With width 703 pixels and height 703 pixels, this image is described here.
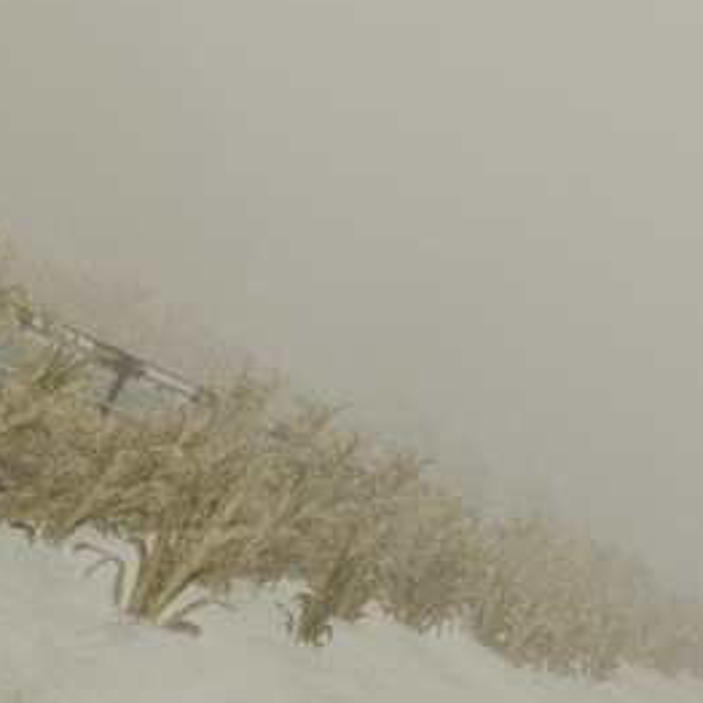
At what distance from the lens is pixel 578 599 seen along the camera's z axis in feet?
42.5

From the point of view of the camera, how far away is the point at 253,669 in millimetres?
8317

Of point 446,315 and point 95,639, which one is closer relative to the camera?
point 95,639

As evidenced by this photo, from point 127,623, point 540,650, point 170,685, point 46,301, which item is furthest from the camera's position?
point 46,301

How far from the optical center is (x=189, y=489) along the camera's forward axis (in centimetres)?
836

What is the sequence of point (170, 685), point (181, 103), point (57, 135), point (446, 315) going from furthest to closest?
point (446, 315), point (181, 103), point (57, 135), point (170, 685)

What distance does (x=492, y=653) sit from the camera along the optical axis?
11947 mm

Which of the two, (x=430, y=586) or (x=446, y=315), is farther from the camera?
(x=446, y=315)

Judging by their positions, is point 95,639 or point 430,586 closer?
point 95,639

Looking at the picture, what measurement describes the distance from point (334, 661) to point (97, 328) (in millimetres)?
16663

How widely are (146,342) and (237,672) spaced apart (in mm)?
18337

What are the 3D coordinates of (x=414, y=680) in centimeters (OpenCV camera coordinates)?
(85, 420, 1071)

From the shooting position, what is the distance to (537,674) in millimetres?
12907

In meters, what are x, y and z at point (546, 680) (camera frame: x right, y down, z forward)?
(3.06, 5.13, 12.82)

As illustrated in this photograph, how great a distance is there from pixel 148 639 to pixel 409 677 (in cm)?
514
